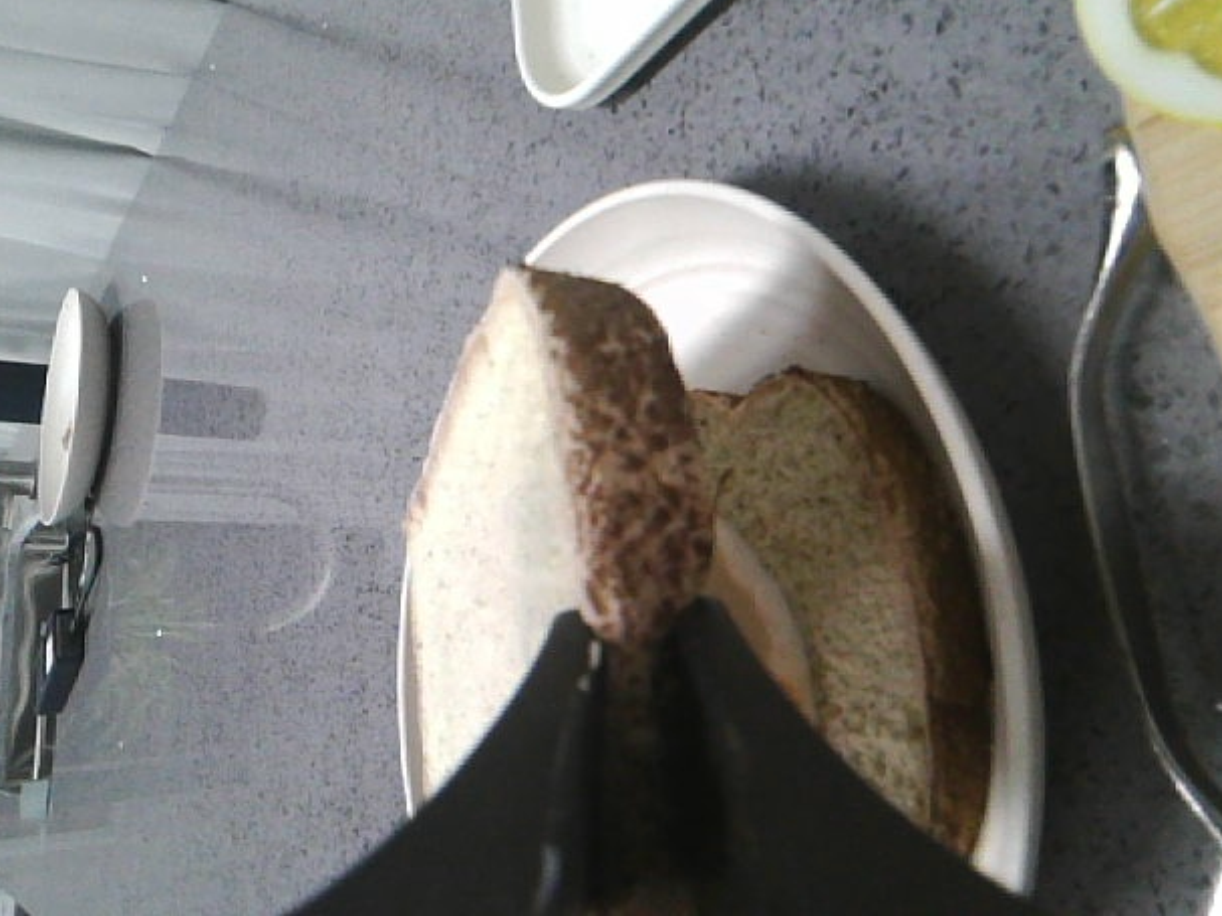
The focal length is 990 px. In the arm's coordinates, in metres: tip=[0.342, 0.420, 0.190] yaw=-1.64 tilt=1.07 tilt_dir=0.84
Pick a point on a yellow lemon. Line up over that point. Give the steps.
Yellow lemon: at (1180, 25)
Spot straight below the gripper: (955, 665)
Offset right in the picture ≈ 0.044 m
Offset up in the picture ≈ 0.080 m
Picture right, in the arm's axes = (cos(yaw), sin(yaw)) = (cos(-1.64), sin(-1.64)) = (-0.069, -0.998)
Picture up, in the arm's axes = (-sin(yaw), cos(yaw)) = (0.998, -0.069)
Move = offset right × picture right + offset up × picture up = 0.044 × (-0.069, -0.998) + 0.080 × (0.998, -0.069) = (0.077, -0.049) m
Goal = tip + move = (0.342, 0.420) + (0.077, -0.049) = (0.419, 0.371) m
Length of the move = √(0.077² + (-0.049)²) = 0.091 m
Lined up before moving (within 0.02 m)? 0.091 ≥ 0.02, so no
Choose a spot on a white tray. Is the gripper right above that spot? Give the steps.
White tray: at (598, 11)
Spot straight below the gripper: (955, 665)
Offset right in the picture ≈ -0.111 m
Offset up in the picture ≈ 0.175 m
Picture right, in the arm's axes = (cos(yaw), sin(yaw)) = (cos(-1.64), sin(-1.64)) = (-0.069, -0.998)
Picture up, in the arm's axes = (-sin(yaw), cos(yaw)) = (0.998, -0.069)
Move = offset right × picture right + offset up × picture up = -0.111 × (-0.069, -0.998) + 0.175 × (0.998, -0.069) = (0.182, 0.099) m
Goal = tip + move = (0.342, 0.420) + (0.182, 0.099) = (0.524, 0.519) m
Length of the move = √(0.182² + 0.099²) = 0.207 m
Lined up (within 0.02 m)? 0.207 ≥ 0.02, so no
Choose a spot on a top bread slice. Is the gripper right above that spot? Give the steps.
Top bread slice: at (830, 488)
Spot straight below the gripper: (955, 665)
Offset right in the picture ≈ -0.018 m
Offset up in the picture ≈ 0.028 m
Picture right, in the arm's axes = (cos(yaw), sin(yaw)) = (cos(-1.64), sin(-1.64)) = (-0.069, -0.998)
Picture up, in the arm's axes = (-sin(yaw), cos(yaw)) = (0.998, -0.069)
Move = offset right × picture right + offset up × picture up = -0.018 × (-0.069, -0.998) + 0.028 × (0.998, -0.069) = (0.029, 0.016) m
Goal = tip + move = (0.342, 0.420) + (0.029, 0.016) = (0.371, 0.436) m
Length of the move = √(0.029² + 0.016²) = 0.033 m
Lined up (within 0.02 m)? 0.033 ≥ 0.02, so no
